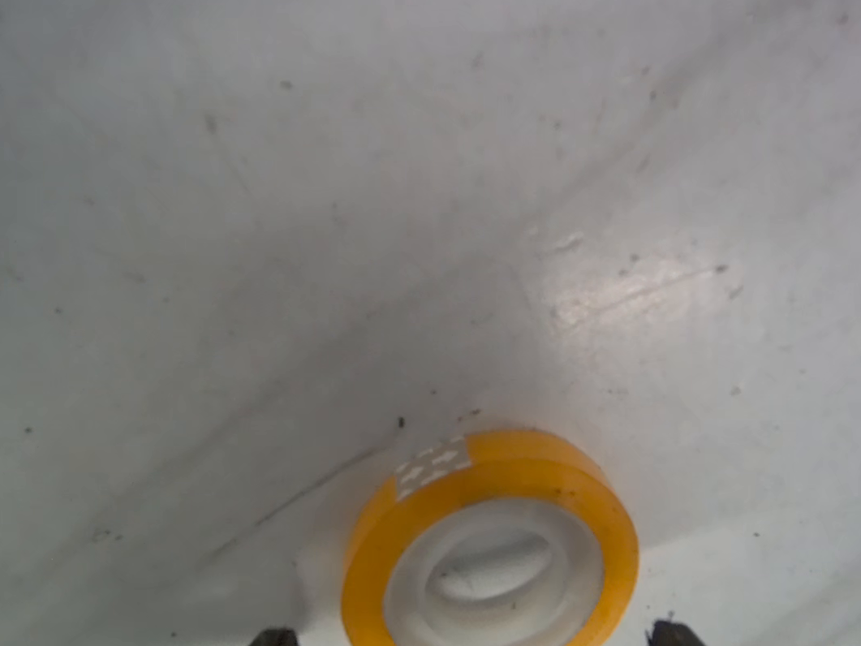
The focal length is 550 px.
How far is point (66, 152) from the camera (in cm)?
6.4
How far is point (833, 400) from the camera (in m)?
0.102
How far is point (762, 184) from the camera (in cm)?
8.2
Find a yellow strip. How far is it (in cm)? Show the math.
Pixel: (522, 462)
Endpoints: (351, 641), (617, 501)
Size in pixels = sqrt((617 - 351)^2 + (641 - 501)^2) = 301 px
Actual size: about 5.2 cm
Depth = focal length * actual size / size in pixels = 550 * 5.2 / 301 = 9.5 cm
